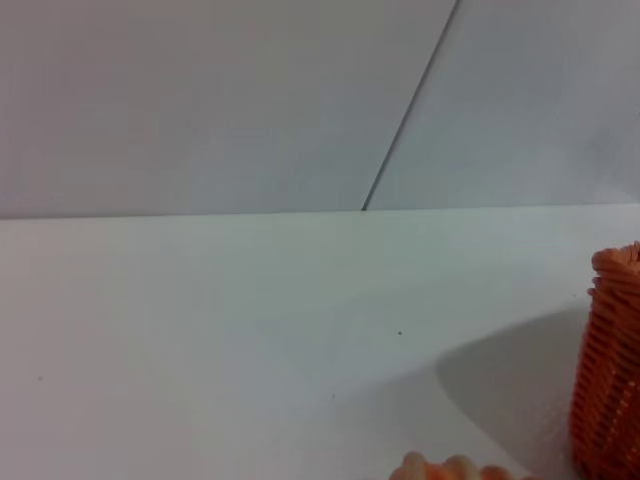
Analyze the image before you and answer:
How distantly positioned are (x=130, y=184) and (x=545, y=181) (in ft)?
1.729

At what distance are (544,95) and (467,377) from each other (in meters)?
0.342

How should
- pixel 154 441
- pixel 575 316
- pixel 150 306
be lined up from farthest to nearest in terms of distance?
pixel 575 316
pixel 150 306
pixel 154 441

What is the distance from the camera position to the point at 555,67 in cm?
61.8

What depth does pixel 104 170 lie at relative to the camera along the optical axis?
16.30 inches

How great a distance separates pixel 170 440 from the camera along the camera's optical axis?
30.5 cm

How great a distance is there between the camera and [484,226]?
0.694 meters

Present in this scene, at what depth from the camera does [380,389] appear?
393mm

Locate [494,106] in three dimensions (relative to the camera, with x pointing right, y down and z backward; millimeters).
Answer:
(170, -130, -602)

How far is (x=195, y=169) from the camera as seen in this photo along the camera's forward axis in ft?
1.492

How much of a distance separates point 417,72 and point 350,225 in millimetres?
149

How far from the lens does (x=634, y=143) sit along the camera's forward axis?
828 mm

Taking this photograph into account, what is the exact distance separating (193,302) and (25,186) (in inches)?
5.10

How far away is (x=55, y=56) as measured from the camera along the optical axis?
1.151 ft

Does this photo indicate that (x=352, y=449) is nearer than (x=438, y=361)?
Yes

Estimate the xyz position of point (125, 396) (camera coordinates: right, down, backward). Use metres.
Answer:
(-0.101, 0.082, -0.319)

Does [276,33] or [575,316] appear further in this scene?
[575,316]

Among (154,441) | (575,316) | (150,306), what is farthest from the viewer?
(575,316)

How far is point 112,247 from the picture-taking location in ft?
1.384

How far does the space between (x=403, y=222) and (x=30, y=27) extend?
1.282 feet

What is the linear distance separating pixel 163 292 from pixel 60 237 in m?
0.080

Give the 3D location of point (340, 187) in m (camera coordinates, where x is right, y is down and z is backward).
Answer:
(0.019, -0.048, -0.557)

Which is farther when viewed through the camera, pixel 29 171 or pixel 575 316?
pixel 575 316
